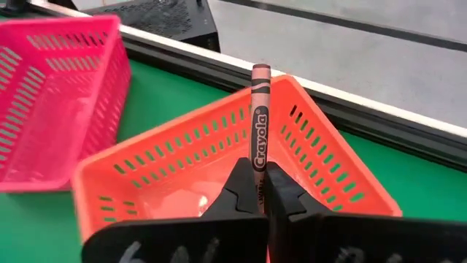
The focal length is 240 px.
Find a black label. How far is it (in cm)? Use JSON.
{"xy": [260, 127], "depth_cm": 10.2}
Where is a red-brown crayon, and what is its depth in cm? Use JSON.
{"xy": [261, 69], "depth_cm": 10.5}
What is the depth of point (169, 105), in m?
0.24
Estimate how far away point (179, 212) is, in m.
0.18
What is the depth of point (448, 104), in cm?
110.9
